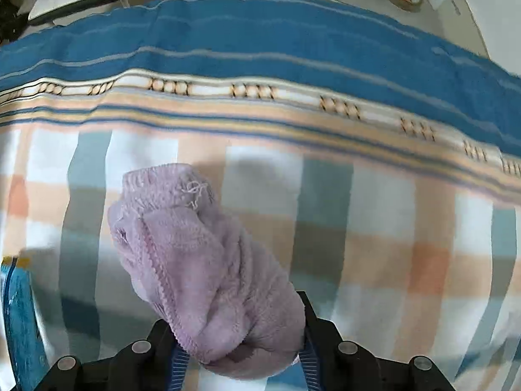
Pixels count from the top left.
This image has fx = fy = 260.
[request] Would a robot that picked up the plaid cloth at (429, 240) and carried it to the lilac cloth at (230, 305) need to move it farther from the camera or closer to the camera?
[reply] Closer
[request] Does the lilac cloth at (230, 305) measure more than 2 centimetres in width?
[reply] Yes
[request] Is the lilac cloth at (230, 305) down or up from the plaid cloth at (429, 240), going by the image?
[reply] Down
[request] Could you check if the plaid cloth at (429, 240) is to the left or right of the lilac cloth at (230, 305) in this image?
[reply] Right
